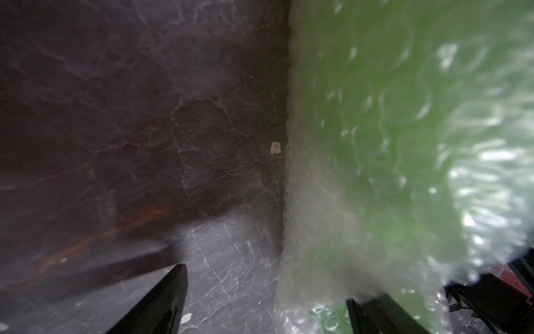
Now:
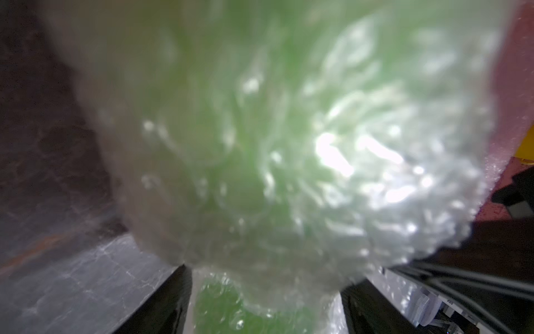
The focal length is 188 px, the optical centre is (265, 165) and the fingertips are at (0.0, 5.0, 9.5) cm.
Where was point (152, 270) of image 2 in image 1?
[225, 262]
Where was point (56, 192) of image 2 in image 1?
[175, 163]
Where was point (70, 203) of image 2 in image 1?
[182, 177]
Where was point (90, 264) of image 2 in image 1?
[178, 243]
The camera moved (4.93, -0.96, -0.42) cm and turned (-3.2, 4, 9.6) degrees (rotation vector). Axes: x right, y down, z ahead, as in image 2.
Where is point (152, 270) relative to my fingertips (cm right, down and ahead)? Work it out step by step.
In image 1: (225, 262)
Lens distortion: small
Corrected for the turn = (225, 262) rotated by (3.2, -4, -9.6) degrees = (228, 257)
Parallax in x = 228 - 152 = 76 px
Pixels from centre = 228 - 265 = -37 px
Depth = (focal length * move right - pixels from centre * move ahead) / parallax = (188 * 4.93 - (-37) * (-0.42)) / 76 = (926.84 - 15.54) / 76 = 911.3 / 76 = 12.0 cm
Right of the camera ~ -7.2 cm
Down from the camera ~ 6.3 cm
Offset = (right, down, depth) - fingertips = (-7.2, 6.3, 12.0) - (0.0, 5.0, 9.5) = (-7.2, 1.3, 2.5) cm
Is that point where the fingertips would close? no
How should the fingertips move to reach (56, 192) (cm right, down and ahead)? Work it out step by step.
In image 1: (175, 163)
Lens distortion: small
Corrected for the turn = (175, 163) rotated by (3.2, -4, -9.6) degrees = (158, 169)
Parallax in x = 158 - 56 = 102 px
Pixels from centre = 158 - 265 = -107 px
Depth = (focal length * move right - pixels from centre * move ahead) / parallax = (188 * 4.93 - (-107) * (-0.42)) / 102 = (926.84 - 44.94) / 102 = 881.9 / 102 = 8.6 cm
Right of the camera = (x - centre x) * depth / focal length = (56 - 265) * 8.6 / 188 = -9.6 cm
Down from the camera = (y - centre y) * depth / focal length = (192 - 165) * 8.6 / 188 = 1.2 cm
Offset = (right, down, depth) - fingertips = (-9.6, 1.2, 8.6) - (0.0, 5.0, 9.5) = (-9.6, -3.8, -0.9) cm
Is that point where the fingertips would close? no
